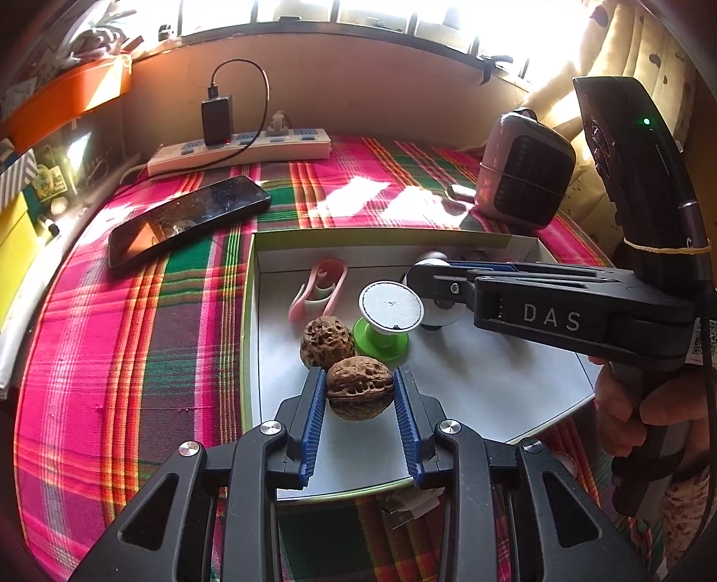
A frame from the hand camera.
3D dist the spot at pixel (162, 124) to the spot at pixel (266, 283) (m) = 0.452
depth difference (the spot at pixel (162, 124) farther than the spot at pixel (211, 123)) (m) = 0.065
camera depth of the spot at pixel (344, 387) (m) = 0.109
